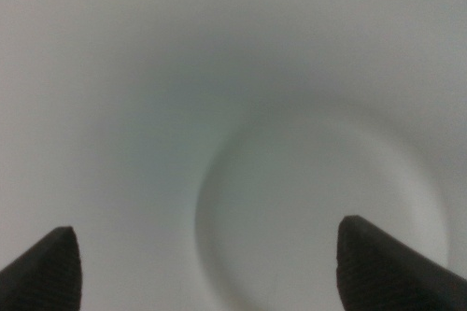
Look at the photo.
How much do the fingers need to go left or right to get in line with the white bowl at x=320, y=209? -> 9 cm right
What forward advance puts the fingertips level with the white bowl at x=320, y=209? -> 19 cm
